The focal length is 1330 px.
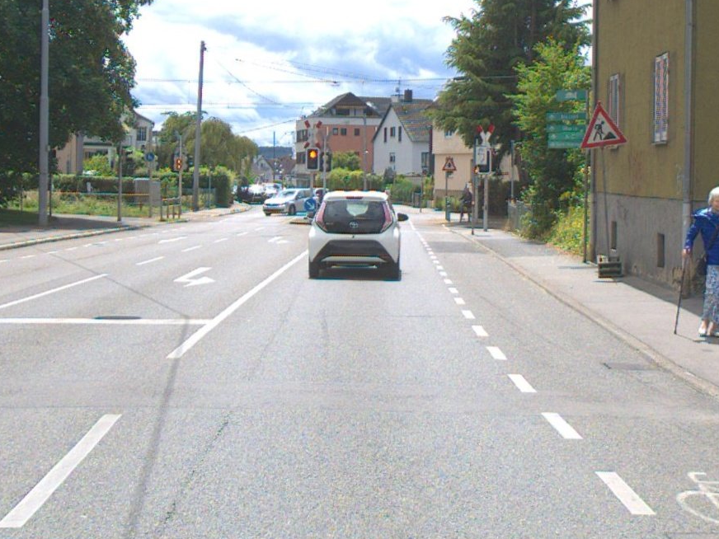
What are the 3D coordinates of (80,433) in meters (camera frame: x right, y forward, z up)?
(-1.75, 8.37, -0.98)

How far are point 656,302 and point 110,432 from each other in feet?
37.4

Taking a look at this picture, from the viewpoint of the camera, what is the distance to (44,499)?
659 cm

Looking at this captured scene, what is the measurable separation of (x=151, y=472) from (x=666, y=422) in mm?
3818

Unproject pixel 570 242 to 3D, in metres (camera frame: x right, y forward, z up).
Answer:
(5.27, 33.50, 0.64)

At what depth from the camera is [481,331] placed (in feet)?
48.7

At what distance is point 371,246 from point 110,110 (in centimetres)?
2774

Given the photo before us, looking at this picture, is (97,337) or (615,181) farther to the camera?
(615,181)

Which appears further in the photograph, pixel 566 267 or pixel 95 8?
pixel 95 8

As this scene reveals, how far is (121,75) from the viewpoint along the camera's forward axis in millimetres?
49796

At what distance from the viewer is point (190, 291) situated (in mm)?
19697

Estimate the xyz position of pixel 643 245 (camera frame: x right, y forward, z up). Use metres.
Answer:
(4.87, 22.92, 0.40)

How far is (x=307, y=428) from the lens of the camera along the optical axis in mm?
8794

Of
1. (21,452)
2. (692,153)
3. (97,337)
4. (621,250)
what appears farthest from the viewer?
(621,250)

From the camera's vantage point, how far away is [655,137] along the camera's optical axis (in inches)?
860

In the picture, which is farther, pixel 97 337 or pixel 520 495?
pixel 97 337

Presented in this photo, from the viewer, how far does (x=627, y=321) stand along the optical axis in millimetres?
16233

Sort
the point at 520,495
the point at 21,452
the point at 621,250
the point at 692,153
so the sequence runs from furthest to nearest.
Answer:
the point at 621,250, the point at 692,153, the point at 21,452, the point at 520,495

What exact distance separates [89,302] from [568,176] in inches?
999

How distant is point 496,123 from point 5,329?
54511 millimetres

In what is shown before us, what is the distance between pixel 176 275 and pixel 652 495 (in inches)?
669

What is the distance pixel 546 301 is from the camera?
62.9 feet

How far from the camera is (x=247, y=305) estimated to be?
17668 mm
